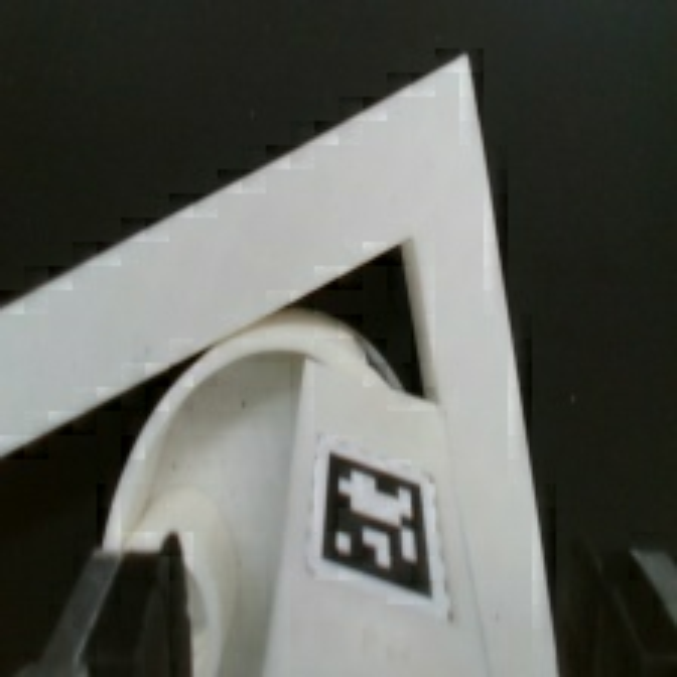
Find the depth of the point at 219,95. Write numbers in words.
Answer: six inches
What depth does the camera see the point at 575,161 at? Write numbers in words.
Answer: six inches
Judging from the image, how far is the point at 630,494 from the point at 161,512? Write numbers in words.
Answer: six inches
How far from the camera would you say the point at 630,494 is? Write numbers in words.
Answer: six inches
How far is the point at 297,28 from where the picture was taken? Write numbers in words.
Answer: six inches
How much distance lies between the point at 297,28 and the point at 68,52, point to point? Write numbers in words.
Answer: three inches
